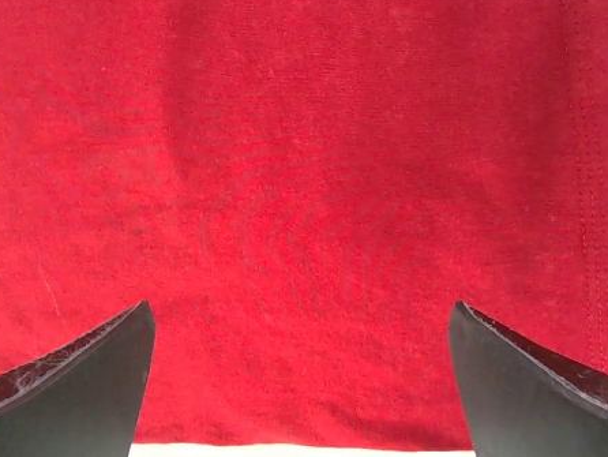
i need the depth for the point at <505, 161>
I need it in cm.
19.8
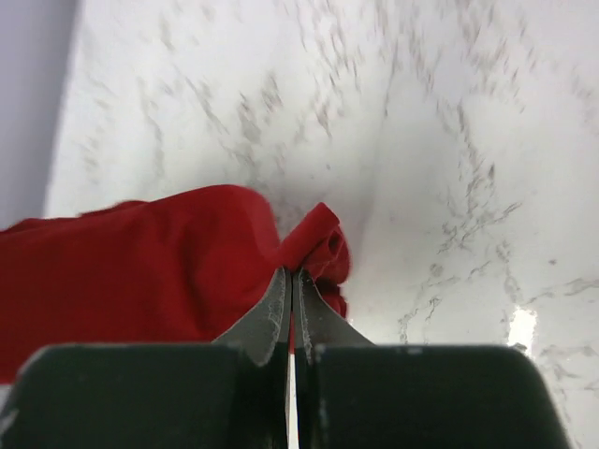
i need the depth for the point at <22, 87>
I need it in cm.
64.1
